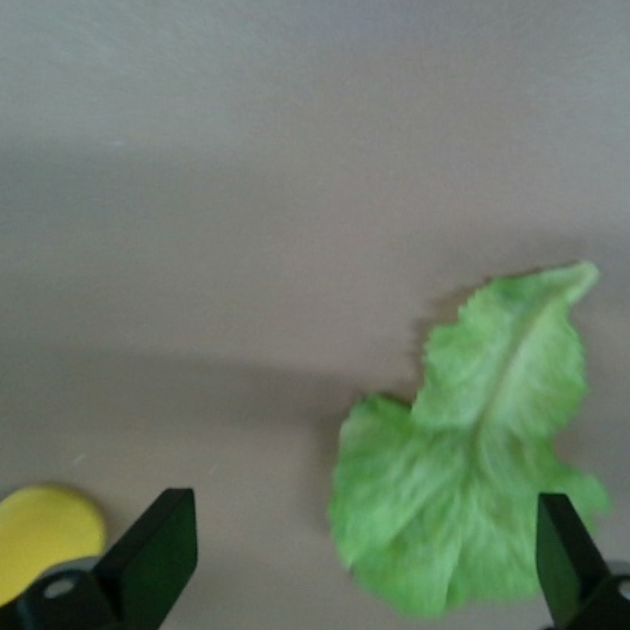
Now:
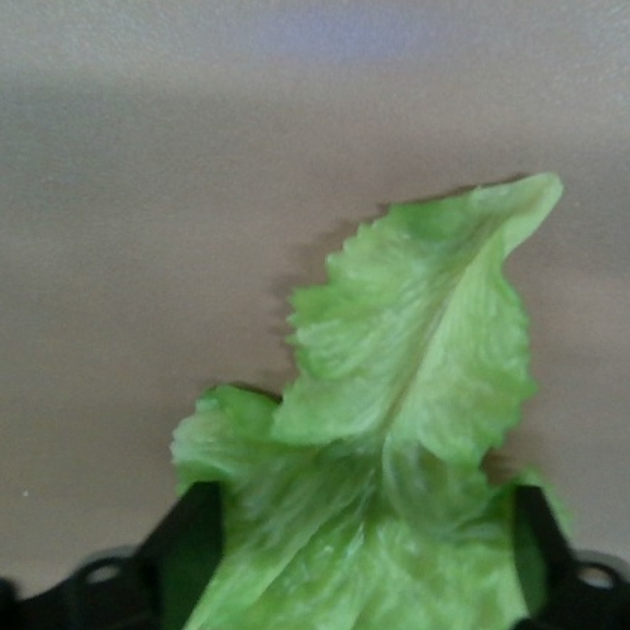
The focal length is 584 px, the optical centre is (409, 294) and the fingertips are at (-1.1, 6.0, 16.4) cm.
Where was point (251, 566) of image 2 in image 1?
[389, 518]
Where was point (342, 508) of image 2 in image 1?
[450, 477]
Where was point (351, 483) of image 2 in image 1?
[457, 458]
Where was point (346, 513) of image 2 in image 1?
[452, 481]
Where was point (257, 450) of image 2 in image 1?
[396, 436]
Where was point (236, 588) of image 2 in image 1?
[379, 529]
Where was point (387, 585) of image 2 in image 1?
[479, 530]
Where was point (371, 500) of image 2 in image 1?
[467, 473]
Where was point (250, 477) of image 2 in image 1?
[390, 454]
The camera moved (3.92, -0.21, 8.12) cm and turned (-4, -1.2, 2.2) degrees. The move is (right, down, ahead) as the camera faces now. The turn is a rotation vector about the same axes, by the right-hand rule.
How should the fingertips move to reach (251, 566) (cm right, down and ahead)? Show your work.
Same point in image 1: (389, 518)
Lens distortion: small
Corrected for the turn = (389, 518) rotated by (4, 1.2, -2.2) degrees = (409, 473)
Parallax in x = 409 − 251 = 158 px
Pixels from centre = 409 − 409 = 0 px
Depth = (focal length × move right − pixels from centre × move ahead) ÷ parallax = (584 × 3.92 − 0 × 8.12) ÷ 158 = (2289.28 − 0) ÷ 158 = 2289.28 ÷ 158 = 14.5 cm
Right of the camera = (x − centre x) × depth ÷ focal length = (251 − 409) × 14.5 ÷ 584 = -3.9 cm
Down from the camera = (y − centre y) × depth ÷ focal length = (566 − 294) × 14.5 ÷ 584 = 6.8 cm
From the fingertips = (right, down, depth) − fingertips = (-3.9, 6.8, 14.5) − (-1.1, 6.0, 16.4) = (-2.8, 0.8, -1.9) cm
Between the fingers? maybe
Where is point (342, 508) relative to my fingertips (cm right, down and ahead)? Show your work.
Same point in image 1: (450, 477)
Lens distortion: small
Corrected for the turn = (450, 477) rotated by (4, 1.2, -2.2) degrees = (468, 432)
Parallax in x = 468 − 342 = 126 px
Pixels from centre = 468 − 409 = 59 px
Depth = (focal length × move right − pixels from centre × move ahead) ÷ parallax = (584 × 3.92 − 59 × 8.12) ÷ 126 = (2289.28 − 479.08) ÷ 126 = 1810.2 ÷ 126 = 14.4 cm
Right of the camera = (x − centre x) × depth ÷ focal length = (342 − 409) × 14.4 ÷ 584 = -1.7 cm
Down from the camera = (y − centre y) × depth ÷ focal length = (508 − 294) × 14.4 ÷ 584 = 5.3 cm
From the fingertips = (right, down, depth) − fingertips = (-1.7, 5.3, 14.4) − (-1.1, 6.0, 16.4) = (-0.6, -0.7, -2.0) cm
Between the fingers? yes
